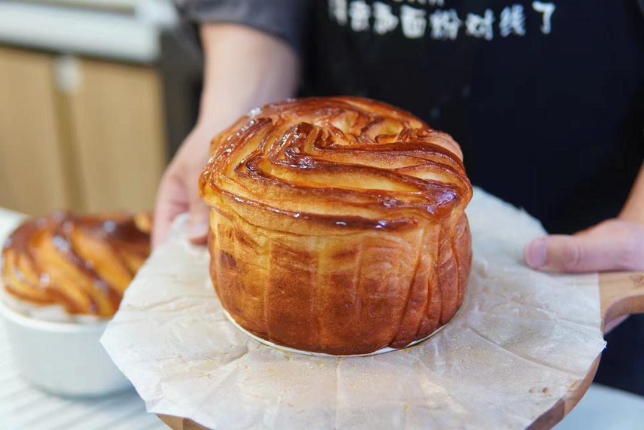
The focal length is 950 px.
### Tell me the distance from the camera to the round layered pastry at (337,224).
I'd say 54.5 centimeters.

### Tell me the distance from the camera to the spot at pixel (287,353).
It's 58.1 centimeters away.

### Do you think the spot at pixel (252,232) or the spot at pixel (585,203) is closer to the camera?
I'd say the spot at pixel (252,232).

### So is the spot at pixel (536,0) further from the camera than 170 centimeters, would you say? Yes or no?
no

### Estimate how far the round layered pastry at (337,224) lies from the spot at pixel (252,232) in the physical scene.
The distance is about 5.7 centimeters.

